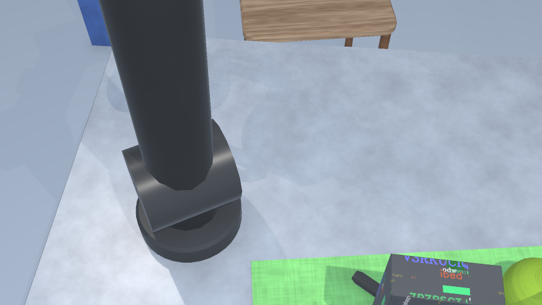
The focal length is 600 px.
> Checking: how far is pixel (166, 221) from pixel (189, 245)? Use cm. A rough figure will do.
6 cm
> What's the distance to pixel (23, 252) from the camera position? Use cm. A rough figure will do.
177 cm
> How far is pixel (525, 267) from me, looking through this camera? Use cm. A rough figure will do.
66 cm
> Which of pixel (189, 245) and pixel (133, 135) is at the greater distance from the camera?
pixel (133, 135)
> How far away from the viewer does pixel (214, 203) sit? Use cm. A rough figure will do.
67 cm
